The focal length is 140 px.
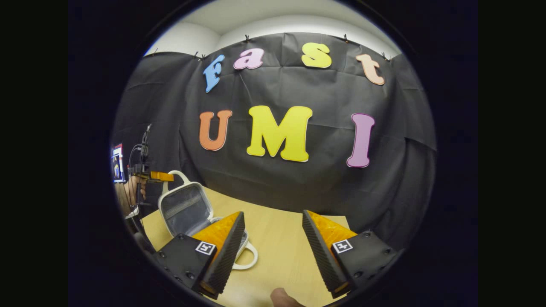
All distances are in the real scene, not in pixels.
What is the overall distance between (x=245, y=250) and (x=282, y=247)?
166 mm

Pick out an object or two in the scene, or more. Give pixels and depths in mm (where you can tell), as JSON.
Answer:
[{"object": "small white hard-shell suitcase", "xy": [187, 211]}, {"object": "pale wooden table", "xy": [277, 247], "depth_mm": 531}]

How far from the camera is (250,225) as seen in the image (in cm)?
67.5

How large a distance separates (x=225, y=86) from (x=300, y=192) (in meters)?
0.96

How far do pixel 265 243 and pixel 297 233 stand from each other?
17.8 cm

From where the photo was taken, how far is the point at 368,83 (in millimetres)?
525

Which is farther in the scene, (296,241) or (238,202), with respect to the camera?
(238,202)

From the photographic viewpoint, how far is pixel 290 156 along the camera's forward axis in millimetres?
707

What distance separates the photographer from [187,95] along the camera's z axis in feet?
3.35

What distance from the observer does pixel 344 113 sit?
59.6cm

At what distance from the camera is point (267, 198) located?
2.747 feet

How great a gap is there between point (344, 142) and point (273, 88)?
51.2 centimetres

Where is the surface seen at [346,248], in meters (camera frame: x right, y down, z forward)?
(0.049, 0.060, 0.064)

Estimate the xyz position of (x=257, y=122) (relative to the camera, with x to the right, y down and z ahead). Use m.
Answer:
(-0.070, -0.276, 0.746)

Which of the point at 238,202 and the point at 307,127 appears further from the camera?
the point at 238,202

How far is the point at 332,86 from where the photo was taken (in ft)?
1.94

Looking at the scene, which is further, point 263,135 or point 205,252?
point 263,135

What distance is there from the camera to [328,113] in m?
0.62
